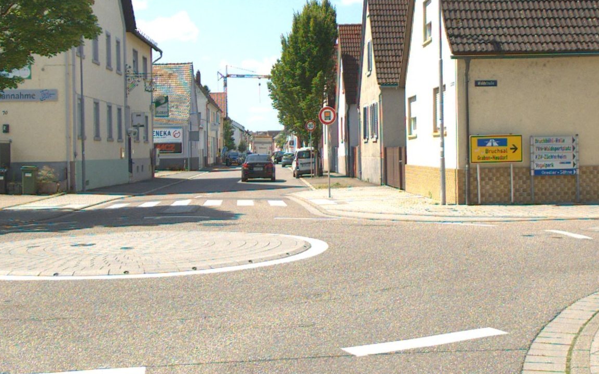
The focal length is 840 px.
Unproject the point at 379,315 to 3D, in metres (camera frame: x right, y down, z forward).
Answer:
(0.73, 1.12, 7.78)

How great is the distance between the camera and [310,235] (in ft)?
47.5

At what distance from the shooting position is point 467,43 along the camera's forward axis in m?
21.8

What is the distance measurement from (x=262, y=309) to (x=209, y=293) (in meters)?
1.13

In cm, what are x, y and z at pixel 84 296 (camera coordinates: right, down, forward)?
(-224, 109, 882)

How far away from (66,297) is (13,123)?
27503 mm

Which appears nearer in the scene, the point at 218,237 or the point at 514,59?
the point at 218,237

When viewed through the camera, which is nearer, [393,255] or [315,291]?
[315,291]

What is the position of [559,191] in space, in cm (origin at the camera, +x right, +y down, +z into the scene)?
(688, 11, 2210)

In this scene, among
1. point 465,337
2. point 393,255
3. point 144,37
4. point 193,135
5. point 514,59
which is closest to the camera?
point 465,337

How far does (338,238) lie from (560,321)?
649 cm

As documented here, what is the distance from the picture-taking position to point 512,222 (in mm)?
17242

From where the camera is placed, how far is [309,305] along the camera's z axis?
26.8 feet

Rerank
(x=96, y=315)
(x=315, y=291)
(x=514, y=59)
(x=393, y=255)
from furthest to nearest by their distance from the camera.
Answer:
(x=514, y=59) → (x=393, y=255) → (x=315, y=291) → (x=96, y=315)

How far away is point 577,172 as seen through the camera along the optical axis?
21.8 meters

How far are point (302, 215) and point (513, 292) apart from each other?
39.1 feet

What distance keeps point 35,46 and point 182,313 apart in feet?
50.6

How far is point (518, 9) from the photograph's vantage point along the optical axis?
2282cm

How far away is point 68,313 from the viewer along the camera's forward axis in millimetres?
8106

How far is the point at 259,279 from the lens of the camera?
385 inches

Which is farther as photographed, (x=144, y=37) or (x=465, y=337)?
(x=144, y=37)

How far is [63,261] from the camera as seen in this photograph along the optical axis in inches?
439

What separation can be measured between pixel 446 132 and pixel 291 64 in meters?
26.7
